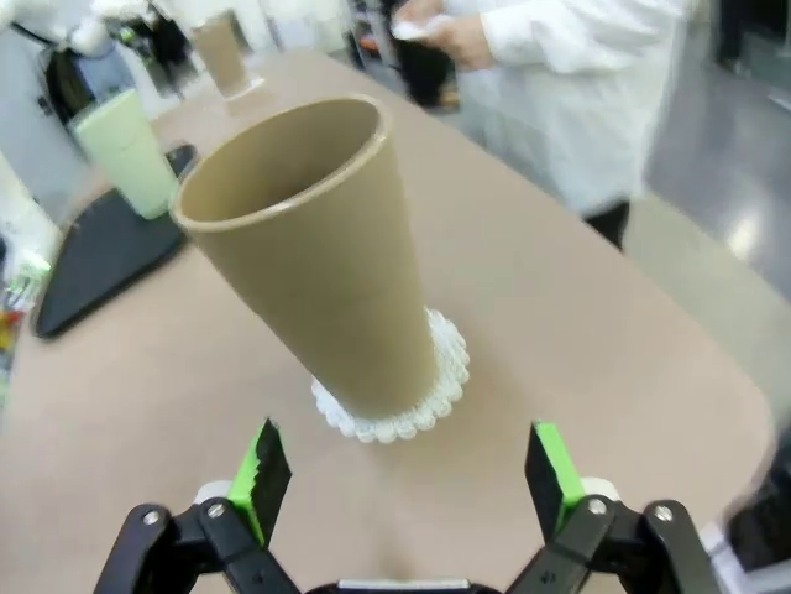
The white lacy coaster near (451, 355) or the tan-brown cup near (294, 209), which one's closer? the tan-brown cup
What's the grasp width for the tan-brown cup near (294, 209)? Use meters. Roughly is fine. approx. 0.07 meters
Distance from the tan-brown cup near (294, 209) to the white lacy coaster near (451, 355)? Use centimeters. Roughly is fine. approx. 16 centimeters
